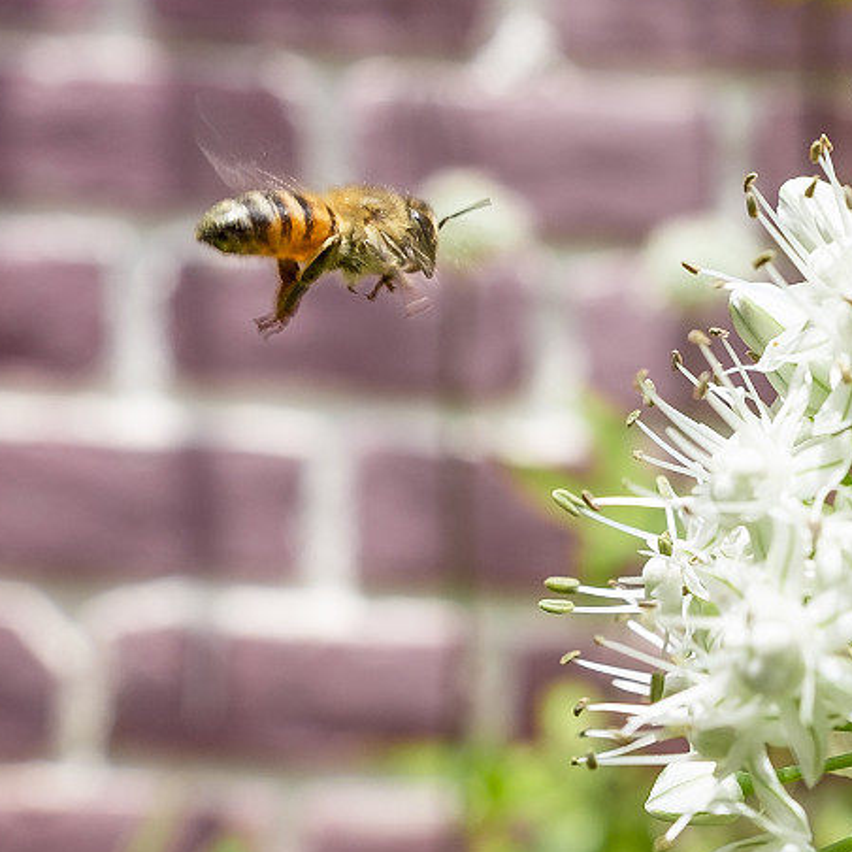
Estimate how far from the lens the bee in flight at (321, 230) is.
A) 14 cm
B) 21 cm
Answer:
A
